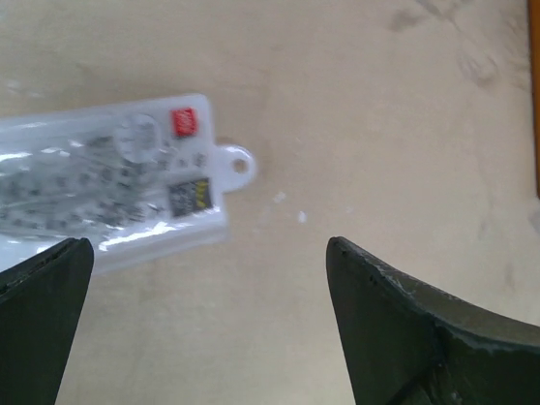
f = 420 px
To set a sponge in the opposite half of the image from the small red label located at [184, 116], should the robot put it in the right or left half?
right
Would the small red label located at [184, 116] be on the right or left hand side of a person looking over the camera's shoulder?
left
